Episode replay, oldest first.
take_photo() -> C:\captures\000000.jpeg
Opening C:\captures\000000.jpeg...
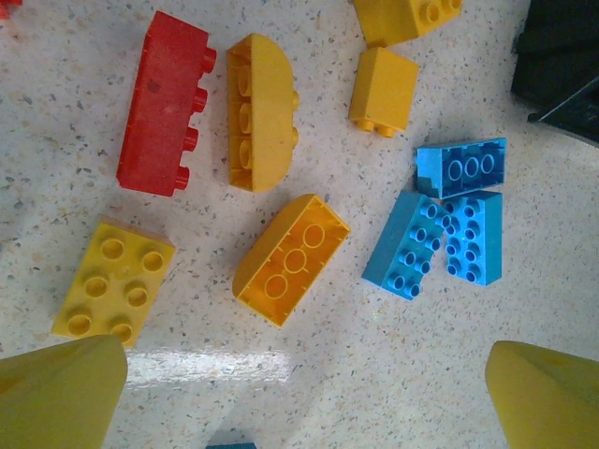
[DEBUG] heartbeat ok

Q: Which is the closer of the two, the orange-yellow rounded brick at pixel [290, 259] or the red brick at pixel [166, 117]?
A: the red brick
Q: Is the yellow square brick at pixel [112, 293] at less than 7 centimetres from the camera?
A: no
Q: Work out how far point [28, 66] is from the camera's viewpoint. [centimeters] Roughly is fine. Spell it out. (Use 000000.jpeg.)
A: fourteen centimetres
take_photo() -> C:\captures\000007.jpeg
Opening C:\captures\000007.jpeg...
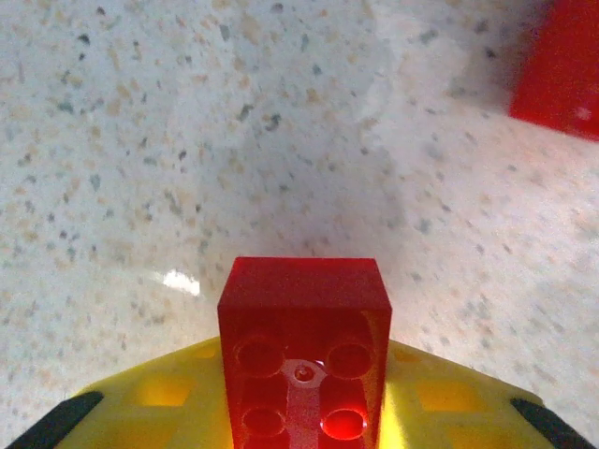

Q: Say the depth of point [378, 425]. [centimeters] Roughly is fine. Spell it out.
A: eight centimetres
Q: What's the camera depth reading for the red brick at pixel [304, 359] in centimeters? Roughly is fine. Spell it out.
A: seven centimetres
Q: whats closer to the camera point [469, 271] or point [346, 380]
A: point [346, 380]
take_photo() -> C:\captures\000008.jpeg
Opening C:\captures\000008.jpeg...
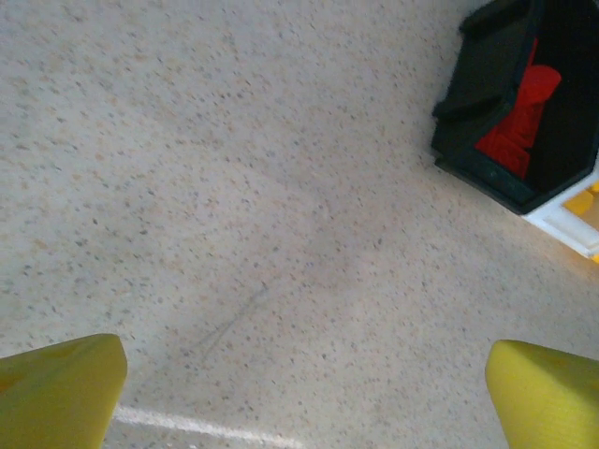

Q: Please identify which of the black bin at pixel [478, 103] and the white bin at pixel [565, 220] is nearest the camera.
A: the black bin
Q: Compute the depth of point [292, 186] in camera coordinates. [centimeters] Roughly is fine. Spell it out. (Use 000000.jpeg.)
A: twenty centimetres
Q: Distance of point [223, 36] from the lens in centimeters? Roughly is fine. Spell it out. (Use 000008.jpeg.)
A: twenty-five centimetres
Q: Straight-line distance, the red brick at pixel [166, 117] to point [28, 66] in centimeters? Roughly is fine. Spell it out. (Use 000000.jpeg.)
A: six centimetres
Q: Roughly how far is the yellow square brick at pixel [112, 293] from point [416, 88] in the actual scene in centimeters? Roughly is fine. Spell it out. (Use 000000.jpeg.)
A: twenty-one centimetres
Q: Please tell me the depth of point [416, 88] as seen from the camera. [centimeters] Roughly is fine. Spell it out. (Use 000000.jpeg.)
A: twenty-three centimetres
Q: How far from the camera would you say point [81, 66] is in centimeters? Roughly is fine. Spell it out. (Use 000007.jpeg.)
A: eight centimetres
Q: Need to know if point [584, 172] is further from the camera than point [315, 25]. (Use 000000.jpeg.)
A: yes
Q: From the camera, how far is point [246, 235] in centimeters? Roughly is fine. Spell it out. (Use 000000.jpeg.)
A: nineteen centimetres
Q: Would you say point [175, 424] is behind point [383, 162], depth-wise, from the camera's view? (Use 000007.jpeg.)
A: no
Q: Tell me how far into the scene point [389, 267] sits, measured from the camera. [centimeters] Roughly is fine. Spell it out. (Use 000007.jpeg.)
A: ten centimetres
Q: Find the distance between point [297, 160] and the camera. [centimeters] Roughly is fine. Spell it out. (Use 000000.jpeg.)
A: twenty centimetres
